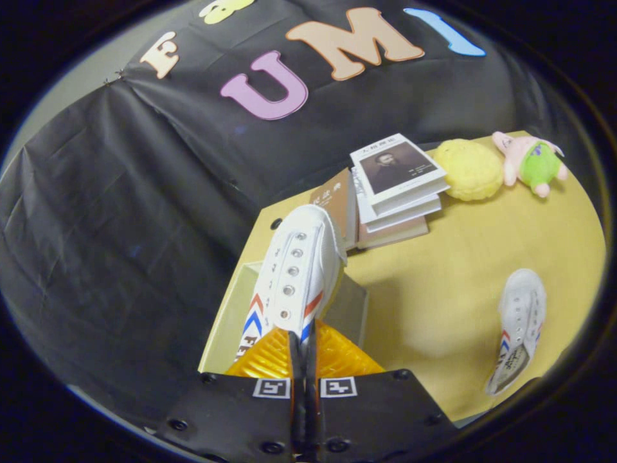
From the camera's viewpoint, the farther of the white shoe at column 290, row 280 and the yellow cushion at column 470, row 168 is the yellow cushion.
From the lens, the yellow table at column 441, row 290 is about 29.8 cm away.
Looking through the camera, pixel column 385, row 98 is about 56.8 cm away.
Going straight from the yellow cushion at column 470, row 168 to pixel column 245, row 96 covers 79.4 cm.
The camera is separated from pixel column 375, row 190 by 39.1 cm.
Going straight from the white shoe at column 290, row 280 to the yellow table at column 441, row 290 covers 29.5 cm.
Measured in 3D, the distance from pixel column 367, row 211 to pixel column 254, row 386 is 39.8 cm.
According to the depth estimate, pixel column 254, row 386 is 6.1 cm from the camera.
